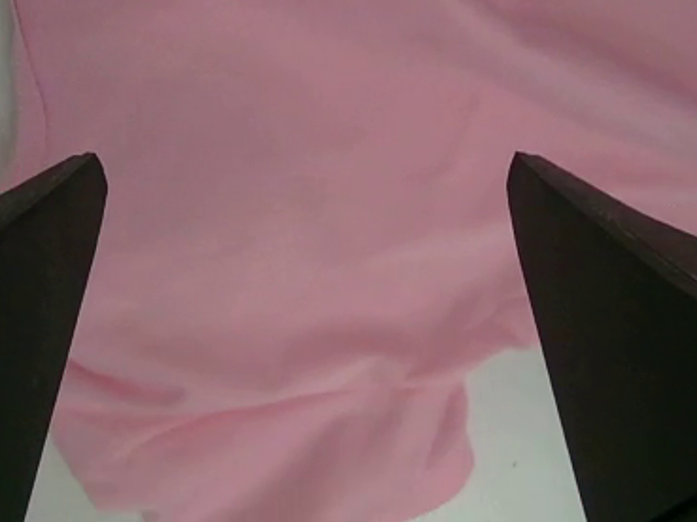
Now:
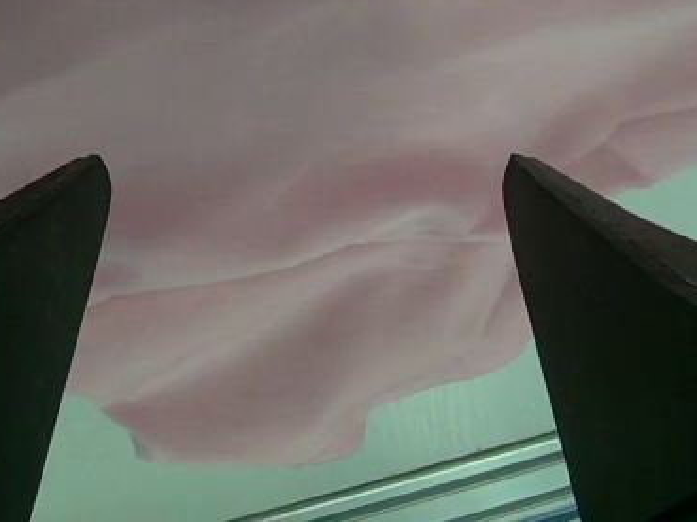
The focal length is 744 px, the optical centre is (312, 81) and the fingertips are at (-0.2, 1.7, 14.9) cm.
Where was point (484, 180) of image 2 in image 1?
[411, 341]
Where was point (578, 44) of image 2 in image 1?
[457, 249]
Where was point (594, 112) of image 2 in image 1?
[479, 295]
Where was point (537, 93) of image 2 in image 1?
[437, 282]
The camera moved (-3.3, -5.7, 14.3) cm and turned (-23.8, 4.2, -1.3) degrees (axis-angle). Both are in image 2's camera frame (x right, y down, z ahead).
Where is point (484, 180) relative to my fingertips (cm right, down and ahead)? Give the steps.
Match in image 1: (411, 341)
Lens distortion: small
With the camera's turn undone = (411, 341) rotated by (23.8, -4.2, 1.3) degrees = (349, 23)
Parallax in y = 23 - 180 = -157 px
Pixels from centre = 23 - 81 = -58 px
Depth = (focal length * move down - pixels from centre * move ahead) / parallax = (744 * (-5.7) - (-58) * 14.3) / (-157) = (-4240.8 - (-829.4)) / (-157) = -3411.4 / (-157) = 21.7 cm
Right of the camera = (x - centre x) * depth / focal length = (484 - 312) * 21.7 / 744 = 5.0 cm
Down from the camera = (y - centre y) * depth / focal length = (180 - 81) * 21.7 / 744 = 2.9 cm
From the fingertips = (right, down, depth) - fingertips = (5.0, 2.9, 21.7) - (-0.2, 1.7, 14.9) = (5.2, 1.2, 6.8) cm
Would closing now pinch that exact spot? no
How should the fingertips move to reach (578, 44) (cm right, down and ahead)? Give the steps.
Match in image 1: (457, 249)
Lens distortion: small
With the camera's turn undone = (457, 249) rotated by (23.8, -4.2, 1.3) degrees = (399, -62)
Parallax in x = 399 - 578 = -179 px
Pixels from centre = 399 - 312 = 87 px
Depth = (focal length * move right - pixels from centre * move ahead) / parallax = (744 * (-3.3) - 87 * 14.3) / (-179) = (-2455.2 - 1244.1) / (-179) = -3699.3 / (-179) = 20.7 cm
Right of the camera = (x - centre x) * depth / focal length = (578 - 312) * 20.7 / 744 = 7.4 cm
Down from the camera = (y - centre y) * depth / focal length = (44 - 81) * 20.7 / 744 = -1.0 cm
From the fingertips = (right, down, depth) - fingertips = (7.4, -1.0, 20.7) - (-0.2, 1.7, 14.9) = (7.6, -2.7, 5.8) cm
Would closing now pinch that exact spot? no
